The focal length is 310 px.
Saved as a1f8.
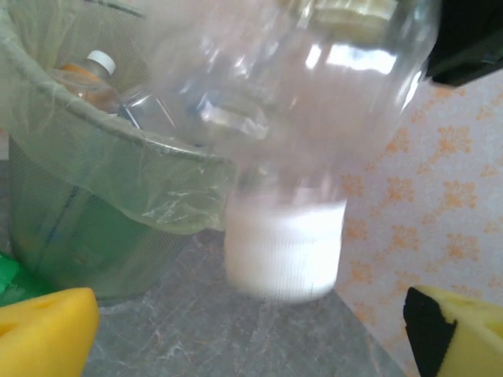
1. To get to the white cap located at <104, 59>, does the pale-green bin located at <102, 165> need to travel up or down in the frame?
Up
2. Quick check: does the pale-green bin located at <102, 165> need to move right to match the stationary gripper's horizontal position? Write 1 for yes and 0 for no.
1
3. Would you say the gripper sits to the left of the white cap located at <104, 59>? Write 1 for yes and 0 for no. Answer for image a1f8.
0
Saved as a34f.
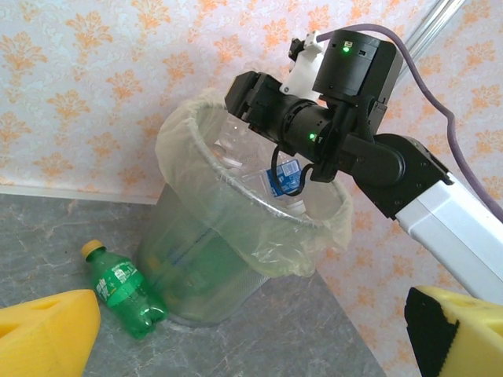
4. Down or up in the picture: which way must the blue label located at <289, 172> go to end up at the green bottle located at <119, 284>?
Down
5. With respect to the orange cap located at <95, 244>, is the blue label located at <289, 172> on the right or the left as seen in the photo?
Right
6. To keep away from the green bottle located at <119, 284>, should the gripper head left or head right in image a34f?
Right
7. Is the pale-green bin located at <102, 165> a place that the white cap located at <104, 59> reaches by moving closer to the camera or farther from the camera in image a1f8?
Closer
